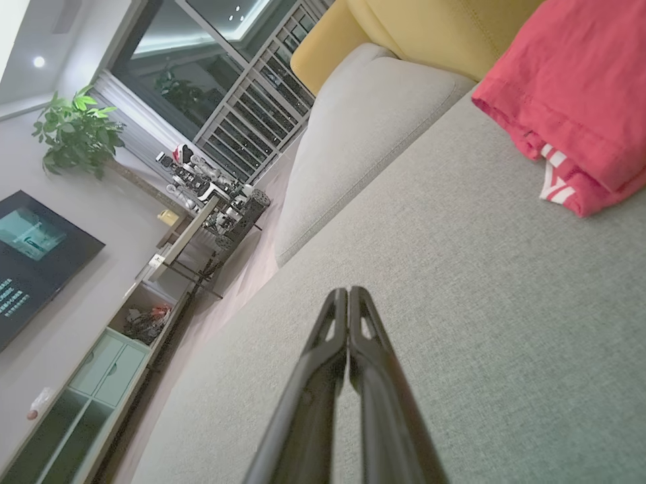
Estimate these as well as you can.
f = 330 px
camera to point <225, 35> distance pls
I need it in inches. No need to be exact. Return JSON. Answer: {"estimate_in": 134}
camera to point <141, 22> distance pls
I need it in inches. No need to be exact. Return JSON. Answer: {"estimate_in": 133}
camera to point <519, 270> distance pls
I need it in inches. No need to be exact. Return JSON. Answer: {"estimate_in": 8}
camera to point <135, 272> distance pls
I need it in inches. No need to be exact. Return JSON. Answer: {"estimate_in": 120}
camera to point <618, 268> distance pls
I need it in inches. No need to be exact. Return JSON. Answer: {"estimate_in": 6}
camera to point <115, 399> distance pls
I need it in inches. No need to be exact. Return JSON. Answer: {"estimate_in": 84}
